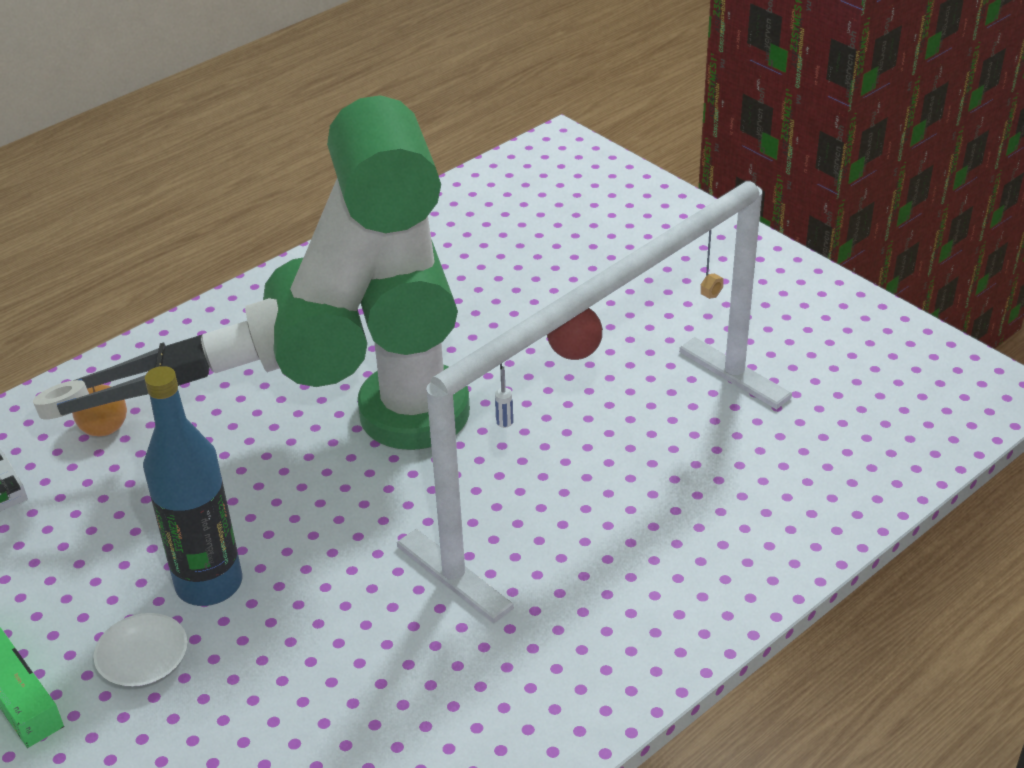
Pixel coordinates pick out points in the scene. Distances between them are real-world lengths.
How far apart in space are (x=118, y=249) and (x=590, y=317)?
7.931 feet

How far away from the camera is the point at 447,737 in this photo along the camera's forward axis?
4.992ft

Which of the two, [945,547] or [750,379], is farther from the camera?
[945,547]

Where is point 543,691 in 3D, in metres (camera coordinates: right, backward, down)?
(0.033, -1.562, 0.318)

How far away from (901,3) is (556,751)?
1447mm

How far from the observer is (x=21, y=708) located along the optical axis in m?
1.515

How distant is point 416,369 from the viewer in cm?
179.3

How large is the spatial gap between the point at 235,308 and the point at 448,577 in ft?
1.954

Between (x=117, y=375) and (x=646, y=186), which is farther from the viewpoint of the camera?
(x=646, y=186)

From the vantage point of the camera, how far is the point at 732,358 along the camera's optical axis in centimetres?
189.6

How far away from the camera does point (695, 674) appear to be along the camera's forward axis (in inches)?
61.91

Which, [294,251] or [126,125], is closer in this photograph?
[294,251]

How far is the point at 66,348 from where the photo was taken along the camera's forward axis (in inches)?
136.51

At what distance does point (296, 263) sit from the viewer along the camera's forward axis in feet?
5.763

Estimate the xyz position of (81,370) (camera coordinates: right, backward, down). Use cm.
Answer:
(-56.2, -197.3, -1.8)

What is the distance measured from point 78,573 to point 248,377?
0.366 m

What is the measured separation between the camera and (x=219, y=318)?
2.049m

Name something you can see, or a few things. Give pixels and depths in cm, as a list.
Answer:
- screwdriver (503,403): 157.9 cm
- nut (711,286): 175.6 cm
